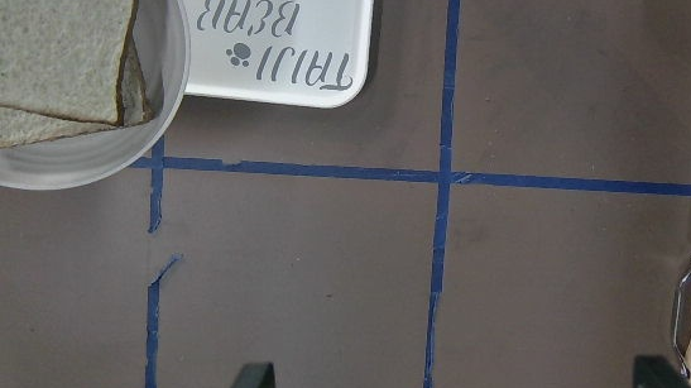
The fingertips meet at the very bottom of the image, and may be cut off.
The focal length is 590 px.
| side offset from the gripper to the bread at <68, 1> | 20.6 centimeters left. |
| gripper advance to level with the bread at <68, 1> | 19.0 centimeters. |
